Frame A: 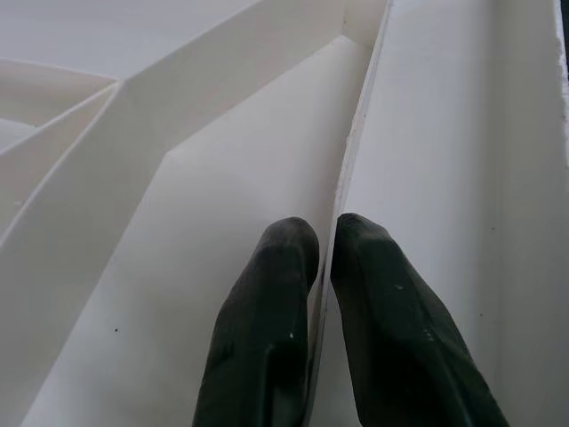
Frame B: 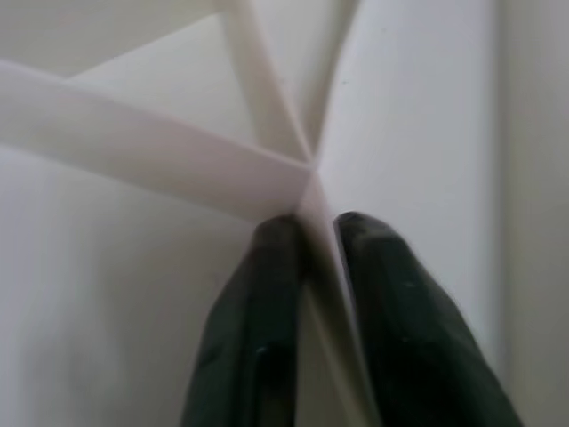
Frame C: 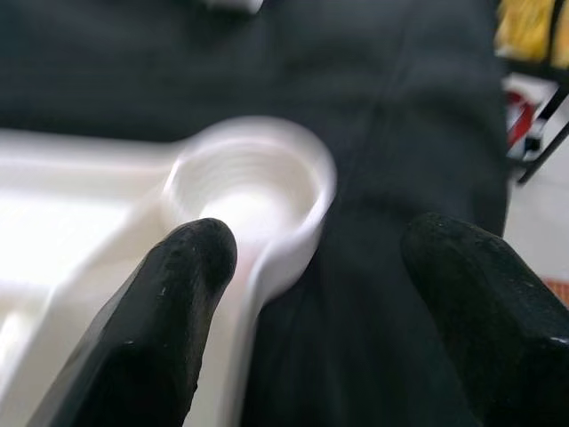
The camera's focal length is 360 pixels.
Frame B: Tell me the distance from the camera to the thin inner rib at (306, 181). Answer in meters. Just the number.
0.094
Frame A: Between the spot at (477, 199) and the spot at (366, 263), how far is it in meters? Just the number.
0.086
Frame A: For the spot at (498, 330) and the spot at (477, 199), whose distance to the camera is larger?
spot at (477, 199)
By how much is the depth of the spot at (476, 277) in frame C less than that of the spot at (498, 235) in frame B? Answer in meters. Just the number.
0.037
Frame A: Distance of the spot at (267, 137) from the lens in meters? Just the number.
0.160
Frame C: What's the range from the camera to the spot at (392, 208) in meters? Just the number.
0.147
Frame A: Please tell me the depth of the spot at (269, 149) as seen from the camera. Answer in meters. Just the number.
0.156
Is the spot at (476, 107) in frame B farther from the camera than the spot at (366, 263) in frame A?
Yes.
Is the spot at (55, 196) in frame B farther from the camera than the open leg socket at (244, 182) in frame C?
No.
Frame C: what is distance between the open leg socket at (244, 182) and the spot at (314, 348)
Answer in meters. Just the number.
0.075
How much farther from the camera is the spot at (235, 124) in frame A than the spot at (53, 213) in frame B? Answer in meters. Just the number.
0.067
